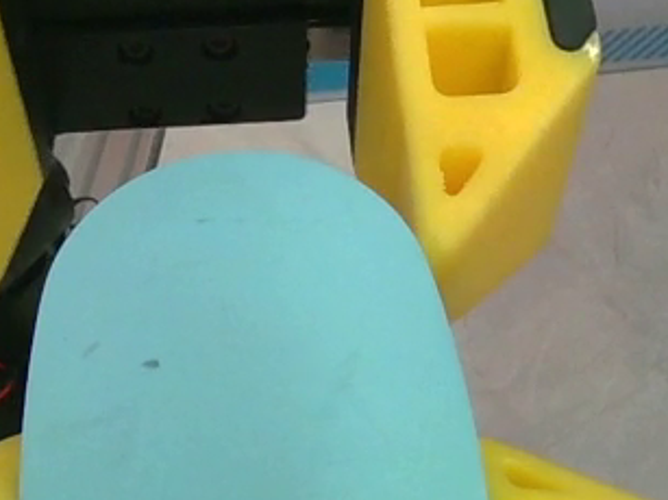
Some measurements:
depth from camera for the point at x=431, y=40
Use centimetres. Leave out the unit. 10.5
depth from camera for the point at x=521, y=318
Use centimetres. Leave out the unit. 50.7
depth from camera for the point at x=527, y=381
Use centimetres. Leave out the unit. 47.6
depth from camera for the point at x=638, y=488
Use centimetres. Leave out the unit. 42.7
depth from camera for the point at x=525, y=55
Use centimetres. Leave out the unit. 10.3
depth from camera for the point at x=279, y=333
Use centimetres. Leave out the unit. 7.8
